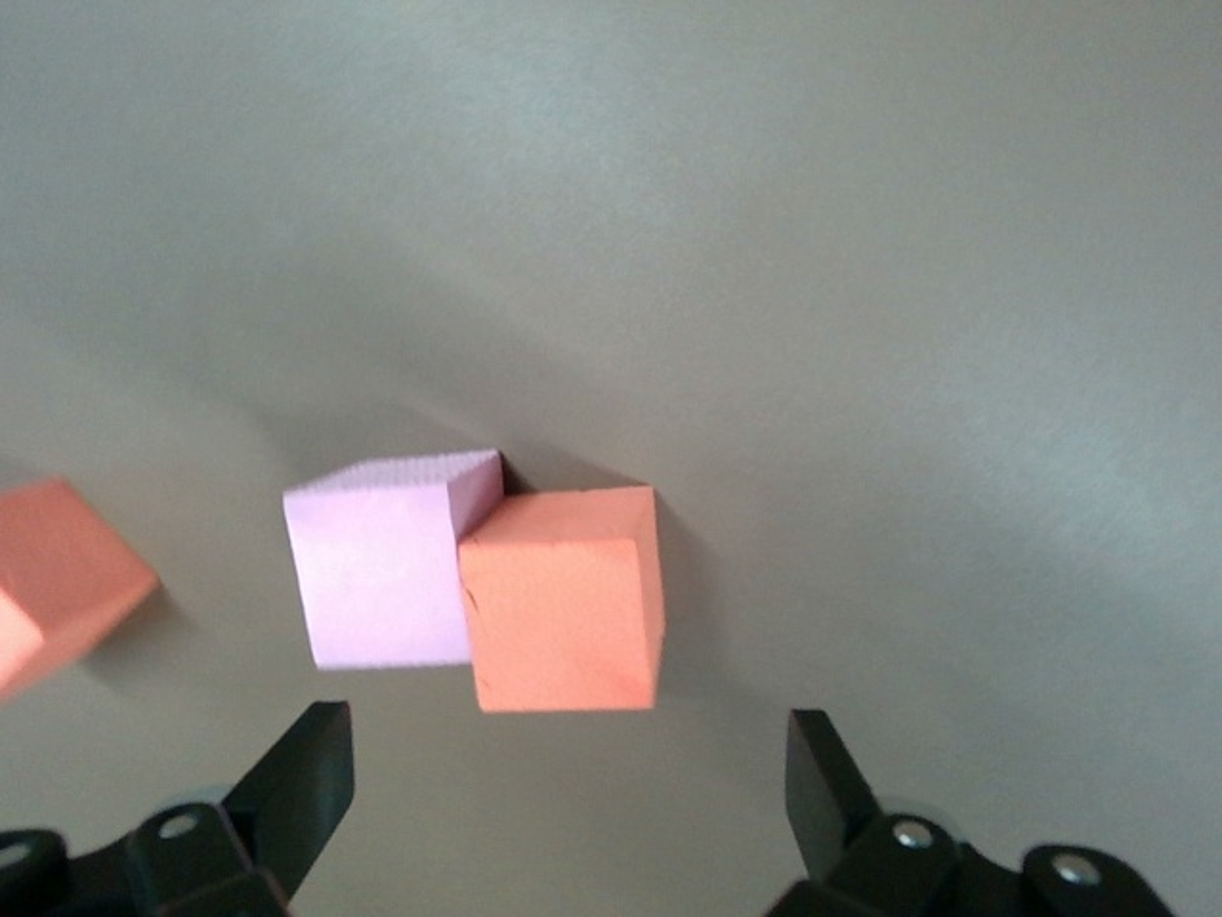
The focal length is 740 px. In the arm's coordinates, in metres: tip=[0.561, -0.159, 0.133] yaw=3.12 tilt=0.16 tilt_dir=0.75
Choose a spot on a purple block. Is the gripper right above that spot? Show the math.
Purple block: pixel (375, 526)
Where the gripper would land: (612, 611)
Offset right in the image ≈ -0.080 m
Offset up in the image ≈ 0.027 m
Image right, in the arm's axes = (cos(yaw), sin(yaw)) = (cos(3.12), sin(3.12)) = (-1.000, 0.022)
Image up, in the arm's axes = (-sin(yaw), cos(yaw)) = (-0.022, -1.000)
Move = offset right * image right + offset up * image up = -0.080 * (-1.000, 0.022) + 0.027 * (-0.022, -1.000) = (0.079, -0.029) m
Goal = tip + move = (0.561, -0.159) + (0.079, -0.029) = (0.640, -0.188) m
Distance to move = sqrt(0.079^2 + (-0.029)^2) = 0.084 m
Lined up (within 0.02 m)? 0.084 >= 0.02, so no
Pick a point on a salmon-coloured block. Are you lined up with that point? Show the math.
Salmon-coloured block: pixel (562, 572)
Where the gripper would land: (612, 611)
Offset right in the image ≈ -0.016 m
Offset up in the image ≈ 0.014 m
Image right, in the arm's axes = (cos(yaw), sin(yaw)) = (cos(3.12), sin(3.12)) = (-1.000, 0.022)
Image up, in the arm's axes = (-sin(yaw), cos(yaw)) = (-0.022, -1.000)
Move = offset right * image right + offset up * image up = -0.016 * (-1.000, 0.022) + 0.014 * (-0.022, -1.000) = (0.016, -0.014) m
Goal = tip + move = (0.561, -0.159) + (0.016, -0.014) = (0.577, -0.173) m
Distance to move = sqrt(0.016^2 + (-0.014)^2) = 0.021 m
Lined up (within 0.02 m)? 0.021 >= 0.02, so no
